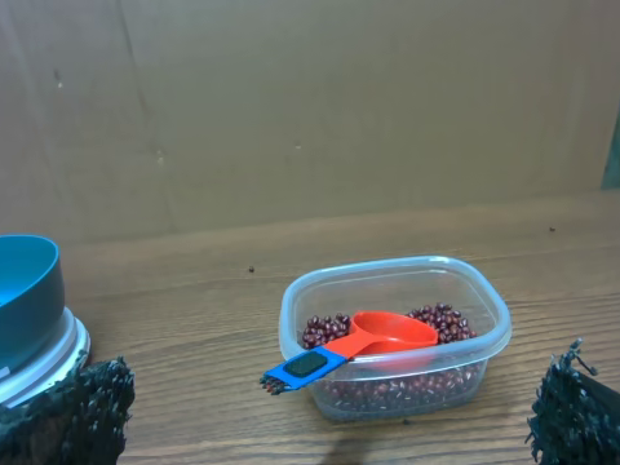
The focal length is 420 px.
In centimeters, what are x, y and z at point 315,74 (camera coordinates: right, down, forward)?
(0.8, -20.8, 55.0)

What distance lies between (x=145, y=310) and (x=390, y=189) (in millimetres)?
370

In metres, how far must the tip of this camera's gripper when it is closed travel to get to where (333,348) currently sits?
0.167

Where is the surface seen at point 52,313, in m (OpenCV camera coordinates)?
(-0.209, 0.066, 0.354)

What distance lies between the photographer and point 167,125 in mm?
576

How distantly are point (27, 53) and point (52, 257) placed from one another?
1.011 feet

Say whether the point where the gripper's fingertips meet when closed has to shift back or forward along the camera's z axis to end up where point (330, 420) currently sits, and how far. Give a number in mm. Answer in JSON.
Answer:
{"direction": "forward", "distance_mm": 212}

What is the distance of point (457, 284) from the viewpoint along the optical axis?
1.119ft

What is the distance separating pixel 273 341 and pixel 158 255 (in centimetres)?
26.4

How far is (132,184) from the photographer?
0.611 meters

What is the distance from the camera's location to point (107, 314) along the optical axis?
46.4 cm

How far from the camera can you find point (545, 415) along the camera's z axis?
0.297ft

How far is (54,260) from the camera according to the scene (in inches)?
13.93

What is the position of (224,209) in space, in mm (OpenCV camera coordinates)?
(-126, -34, 632)

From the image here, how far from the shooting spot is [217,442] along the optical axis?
30.2 cm

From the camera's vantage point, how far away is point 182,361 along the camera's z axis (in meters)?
0.384

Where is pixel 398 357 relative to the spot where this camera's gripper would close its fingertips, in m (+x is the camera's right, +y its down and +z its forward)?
(0.048, 0.042, 0.161)

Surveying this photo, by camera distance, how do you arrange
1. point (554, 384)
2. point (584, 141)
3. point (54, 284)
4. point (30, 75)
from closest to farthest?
point (554, 384), point (54, 284), point (30, 75), point (584, 141)

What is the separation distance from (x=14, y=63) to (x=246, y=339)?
1.491 ft

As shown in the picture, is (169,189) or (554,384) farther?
(169,189)

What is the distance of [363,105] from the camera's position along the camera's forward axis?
1.868 ft

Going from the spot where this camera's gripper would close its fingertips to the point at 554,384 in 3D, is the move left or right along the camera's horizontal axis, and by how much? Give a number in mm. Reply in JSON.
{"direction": "right", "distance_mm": 47}

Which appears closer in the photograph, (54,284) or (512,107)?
(54,284)

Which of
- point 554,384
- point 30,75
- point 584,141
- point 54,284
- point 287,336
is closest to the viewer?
point 554,384

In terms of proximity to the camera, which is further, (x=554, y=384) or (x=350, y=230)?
(x=350, y=230)

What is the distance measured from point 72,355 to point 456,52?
553 millimetres

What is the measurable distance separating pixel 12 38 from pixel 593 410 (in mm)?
667
